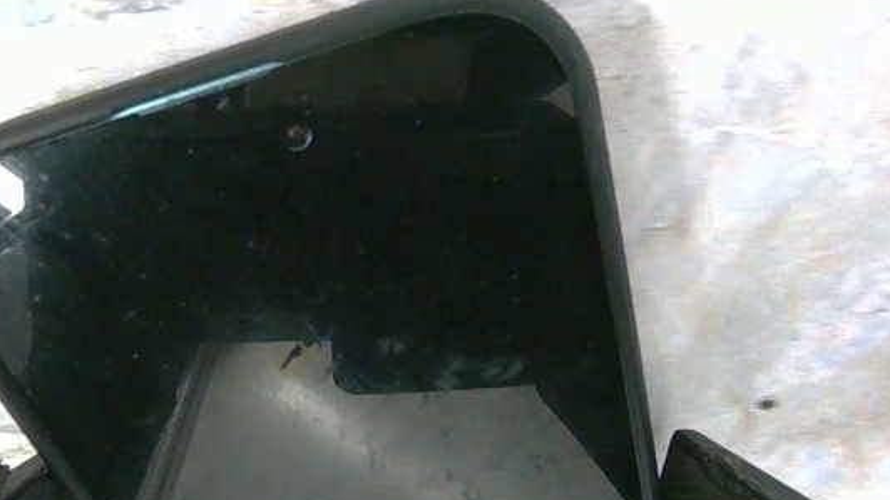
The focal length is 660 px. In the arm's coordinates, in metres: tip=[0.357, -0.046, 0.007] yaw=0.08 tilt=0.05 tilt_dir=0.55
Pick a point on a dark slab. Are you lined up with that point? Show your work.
Dark slab: at (293, 244)
Spot straight below the gripper: (380, 467)
Offset right in the image: about -0.011 m
Offset up in the image: about 0.038 m
Image right, in the arm's axes = (cos(yaw), sin(yaw)) = (cos(0.08), sin(0.08)) = (0.997, 0.080)
Image up, in the arm's axes = (-sin(yaw), cos(yaw)) = (-0.080, 0.997)
Move = offset right * image right + offset up * image up = -0.011 * (0.997, 0.080) + 0.038 * (-0.080, 0.997) = (-0.014, 0.037) m
Target = tip + move = (0.357, -0.046) + (-0.014, 0.037) = (0.343, -0.009) m
Distance to move = sqrt((-0.014)^2 + 0.037^2) = 0.040 m
Lined up (within 0.02 m)? 0.040 >= 0.02, so no
